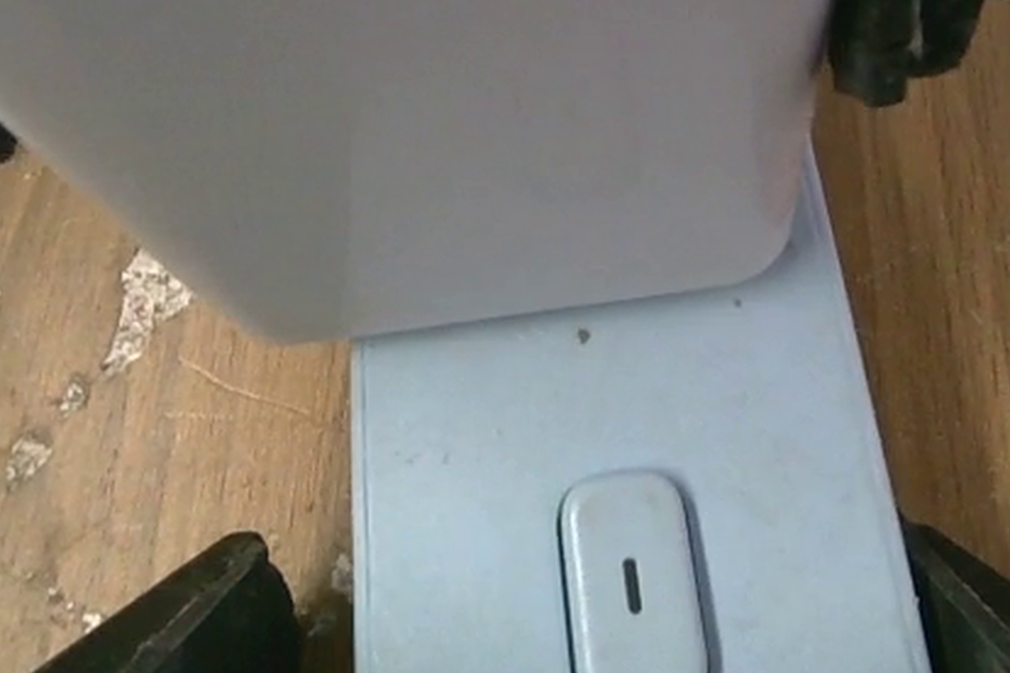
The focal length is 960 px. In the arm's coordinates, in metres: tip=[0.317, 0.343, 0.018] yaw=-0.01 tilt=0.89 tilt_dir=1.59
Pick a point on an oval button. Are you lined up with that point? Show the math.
Oval button: pixel (635, 596)
Where the gripper would land, going straight down: (579, 585)
Gap right in the image ~ 0.005 m
Gap up in the image ~ -0.003 m
Image right, in the arm's axes = (cos(yaw), sin(yaw)) = (cos(-0.01), sin(-0.01)) = (1.000, -0.010)
Image up, in the arm's axes = (-sin(yaw), cos(yaw)) = (0.010, 1.000)
Move = gap right * image right + gap up * image up = 0.005 * (1.000, -0.010) + (-0.003) * (0.010, 1.000) = (0.005, -0.003) m
Target = tip + move = (0.317, 0.343) + (0.005, -0.003) = (0.322, 0.340) m
Distance to move = sqrt(0.005**2 + (-0.003)**2) = 0.006 m
Lined up (within 0.02 m)? 0.006 < 0.02, so yes
